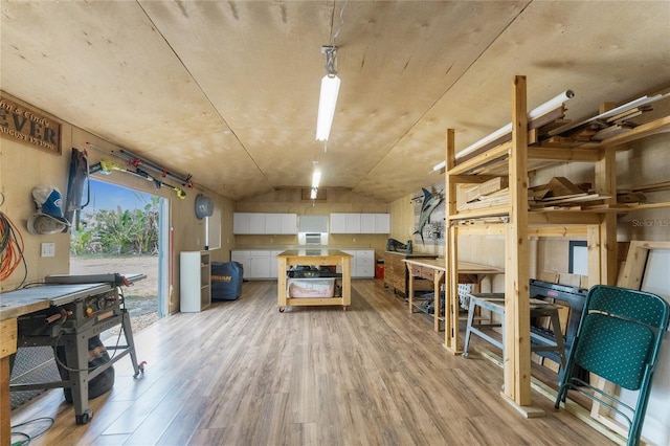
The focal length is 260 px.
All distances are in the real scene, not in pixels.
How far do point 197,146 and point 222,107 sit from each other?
122 cm

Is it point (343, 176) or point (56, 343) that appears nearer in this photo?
point (56, 343)

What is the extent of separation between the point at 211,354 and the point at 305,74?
9.89ft

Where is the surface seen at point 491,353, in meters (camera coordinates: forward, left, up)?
(2.83, -1.68, -1.40)

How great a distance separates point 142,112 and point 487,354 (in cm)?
437

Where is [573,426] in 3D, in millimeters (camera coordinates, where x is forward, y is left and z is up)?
(1803, -1628, -1392)

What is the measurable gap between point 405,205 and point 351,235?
206 cm

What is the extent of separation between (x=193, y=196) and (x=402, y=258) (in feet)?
14.6

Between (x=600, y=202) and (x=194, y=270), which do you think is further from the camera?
(x=194, y=270)

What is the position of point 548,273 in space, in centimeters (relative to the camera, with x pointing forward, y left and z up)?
(293, -237, -56)

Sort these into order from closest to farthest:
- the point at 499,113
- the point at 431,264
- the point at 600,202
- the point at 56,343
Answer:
1. the point at 56,343
2. the point at 600,202
3. the point at 499,113
4. the point at 431,264

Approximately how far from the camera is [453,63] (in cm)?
214

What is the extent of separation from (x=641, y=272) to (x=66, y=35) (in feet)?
14.2

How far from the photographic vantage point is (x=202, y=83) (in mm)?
2379

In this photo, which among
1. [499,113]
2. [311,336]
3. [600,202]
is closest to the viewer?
[600,202]

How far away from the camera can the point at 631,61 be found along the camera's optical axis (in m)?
1.84

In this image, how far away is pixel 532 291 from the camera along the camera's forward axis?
283cm

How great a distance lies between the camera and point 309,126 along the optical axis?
340cm

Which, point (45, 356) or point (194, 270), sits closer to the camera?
point (45, 356)

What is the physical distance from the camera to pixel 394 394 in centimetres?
216

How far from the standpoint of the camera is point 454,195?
3.01 metres

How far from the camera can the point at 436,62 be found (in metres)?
2.13

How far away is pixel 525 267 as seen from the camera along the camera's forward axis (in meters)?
1.95
